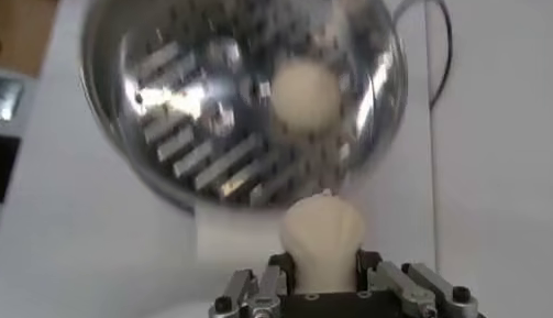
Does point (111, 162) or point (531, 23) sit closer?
point (111, 162)

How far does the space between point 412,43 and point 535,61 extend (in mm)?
276

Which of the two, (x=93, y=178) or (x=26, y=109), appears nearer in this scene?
(x=93, y=178)

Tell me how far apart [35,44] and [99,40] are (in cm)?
128.6

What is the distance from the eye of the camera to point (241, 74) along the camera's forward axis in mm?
393

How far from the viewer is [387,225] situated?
0.546 metres

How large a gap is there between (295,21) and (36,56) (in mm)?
1292

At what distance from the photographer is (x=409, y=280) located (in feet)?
0.557

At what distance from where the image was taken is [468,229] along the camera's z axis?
56.3cm

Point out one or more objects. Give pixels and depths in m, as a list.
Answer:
- steamer (243, 79): 0.392 m

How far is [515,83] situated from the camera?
25.45 inches

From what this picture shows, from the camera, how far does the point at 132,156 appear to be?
31.3cm

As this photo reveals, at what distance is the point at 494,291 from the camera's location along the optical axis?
54.0 cm

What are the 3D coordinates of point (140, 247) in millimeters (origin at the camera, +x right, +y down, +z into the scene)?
(-175, 114, 481)

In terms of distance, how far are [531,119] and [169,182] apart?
2.175 feet

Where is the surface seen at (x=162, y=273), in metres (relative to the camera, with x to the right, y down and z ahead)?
(-0.146, 0.147, 0.475)

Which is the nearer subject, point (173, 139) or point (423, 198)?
point (173, 139)

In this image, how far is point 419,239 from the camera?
1.796ft
